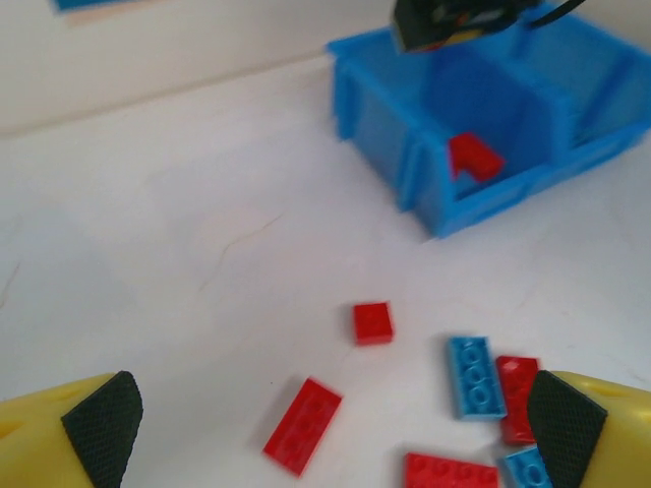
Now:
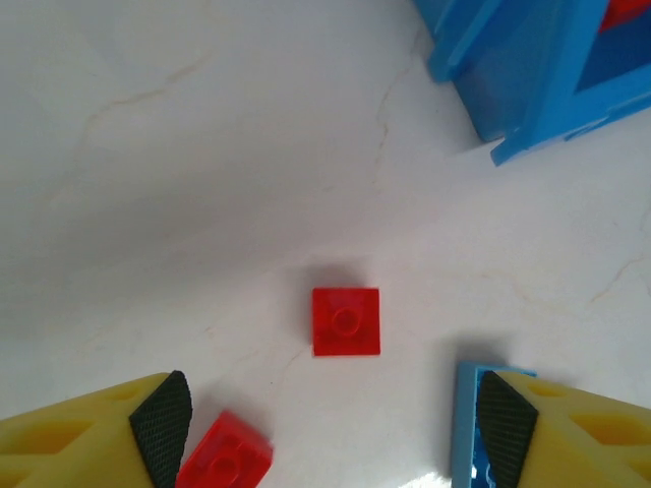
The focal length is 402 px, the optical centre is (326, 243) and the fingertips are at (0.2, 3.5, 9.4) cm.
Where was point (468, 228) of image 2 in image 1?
[434, 277]
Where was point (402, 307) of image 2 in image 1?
[404, 319]
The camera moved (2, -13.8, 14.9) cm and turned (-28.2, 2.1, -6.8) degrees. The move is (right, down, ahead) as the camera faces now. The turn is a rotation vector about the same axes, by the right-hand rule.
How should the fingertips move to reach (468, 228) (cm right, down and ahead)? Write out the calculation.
Same point in image 1: (434, 277)
Lens distortion: small
With the camera's turn undone = (434, 277) rotated by (28.2, -2.1, 6.8) degrees = (433, 84)
Disparity in y = 84 − 228 = -144 px
Pixels from centre = 84 − 243 = -159 px
Depth = (focal length × move down − pixels from centre × move ahead) / disparity = (402 × (-13.8) − (-159) × 14.9) / (-144) = (-5547.6 − (-2369.1)) / (-144) = -3178.5 / (-144) = 22.1 cm
Right of the camera = (x − centre x) × depth / focal length = (468 − 326) × 22.1 / 402 = 7.8 cm
Down from the camera = (y − centre y) × depth / focal length = (228 − 243) × 22.1 / 402 = -0.8 cm
Offset = (right, down, depth) − fingertips = (7.8, -0.8, 22.1) − (0.2, 3.5, 9.4) = (7.6, -4.3, 12.7) cm
If I closed now, would that point be between the fingertips? no
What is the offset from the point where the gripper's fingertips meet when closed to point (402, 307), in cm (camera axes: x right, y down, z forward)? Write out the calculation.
Same point in image 1: (404, 319)
Lens distortion: small
With the camera's turn undone = (404, 319) rotated by (28.2, -2.1, 6.8) degrees = (393, 125)
Disparity in y = 125 − 307 = -182 px
Pixels from centre = 125 − 243 = -118 px
Depth = (focal length × move down − pixels from centre × move ahead) / disparity = (402 × (-13.8) − (-118) × 14.9) / (-182) = (-5547.6 − (-1758.2)) / (-182) = -3789.4 / (-182) = 20.8 cm
Right of the camera = (x − centre x) × depth / focal length = (402 − 326) × 20.8 / 402 = 3.9 cm
Down from the camera = (y − centre y) × depth / focal length = (307 − 243) × 20.8 / 402 = 3.3 cm
Offset = (right, down, depth) − fingertips = (3.9, 3.3, 20.8) − (0.2, 3.5, 9.4) = (3.7, -0.2, 11.4) cm
If I closed now, would that point be between the fingertips? no
